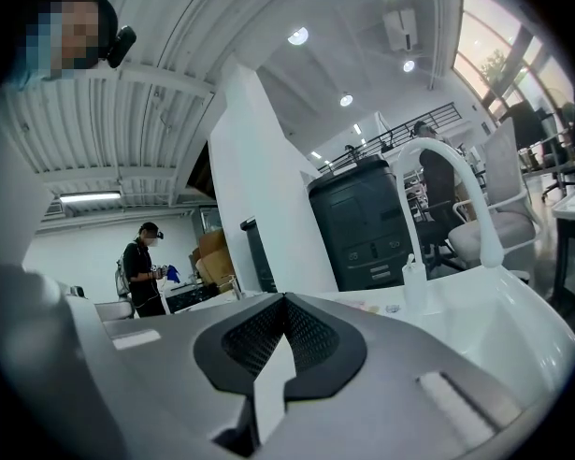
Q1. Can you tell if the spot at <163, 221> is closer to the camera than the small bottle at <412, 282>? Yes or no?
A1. No

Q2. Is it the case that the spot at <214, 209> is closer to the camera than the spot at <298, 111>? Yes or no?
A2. Yes

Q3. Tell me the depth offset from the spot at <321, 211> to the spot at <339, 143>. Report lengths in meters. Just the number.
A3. 4.34

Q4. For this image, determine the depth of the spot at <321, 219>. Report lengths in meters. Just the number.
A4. 0.82

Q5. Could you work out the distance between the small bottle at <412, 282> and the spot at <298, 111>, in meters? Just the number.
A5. 6.00

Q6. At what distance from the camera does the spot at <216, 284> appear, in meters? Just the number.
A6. 1.35

